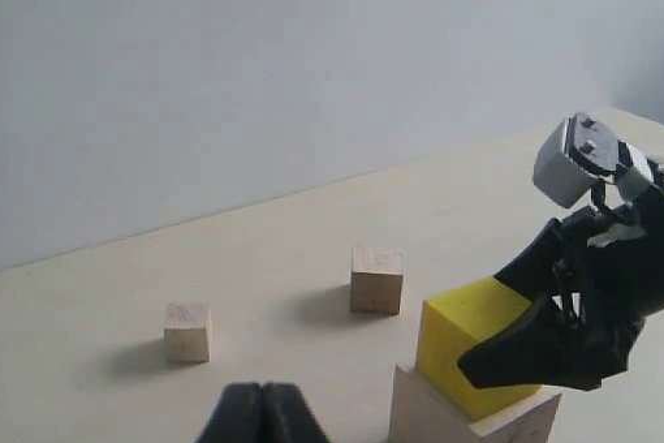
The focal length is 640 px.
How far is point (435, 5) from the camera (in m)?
0.81
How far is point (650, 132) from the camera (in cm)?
98.0
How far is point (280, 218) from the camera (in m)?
0.81
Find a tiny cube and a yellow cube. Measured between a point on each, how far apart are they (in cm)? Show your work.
Tiny cube: at (376, 266), depth ~ 62.7 cm
Yellow cube: at (464, 315), depth ~ 41.4 cm
Difference in the image plane ~ 3.4 cm
Depth difference = 62.7 - 41.4 = 21.3 cm
Distance = sqrt(difference in the image plane**2 + depth difference**2) = sqrt(3.4**2 + 21.3**2) = 21.6 cm
